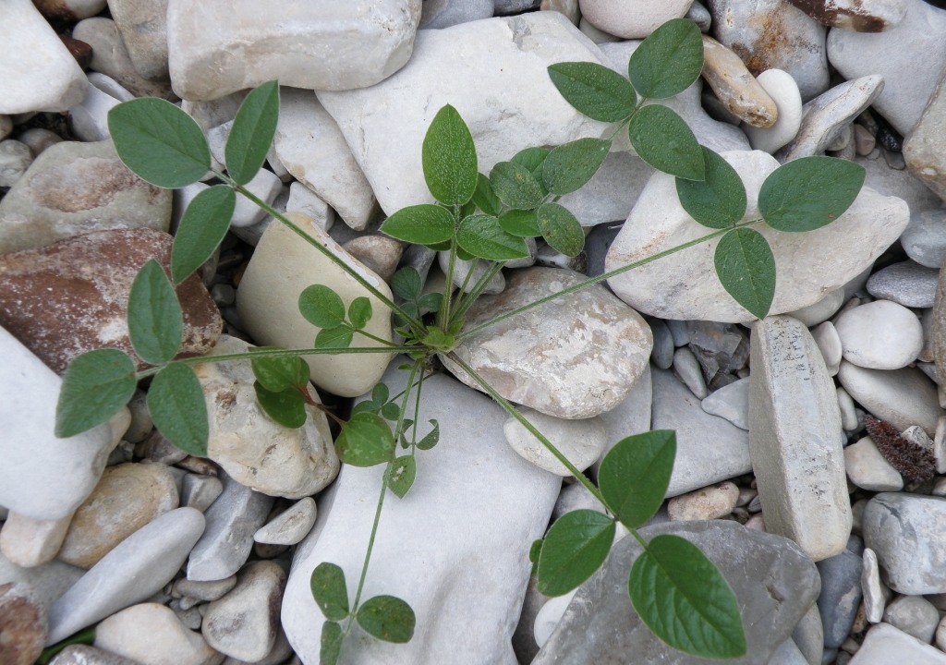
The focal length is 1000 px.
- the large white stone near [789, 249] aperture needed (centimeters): 7.8
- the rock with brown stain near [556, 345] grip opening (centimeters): 6.9
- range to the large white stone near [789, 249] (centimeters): 47.3
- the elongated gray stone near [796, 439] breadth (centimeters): 4.4
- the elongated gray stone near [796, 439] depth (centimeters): 47.0
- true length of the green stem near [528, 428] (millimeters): 93
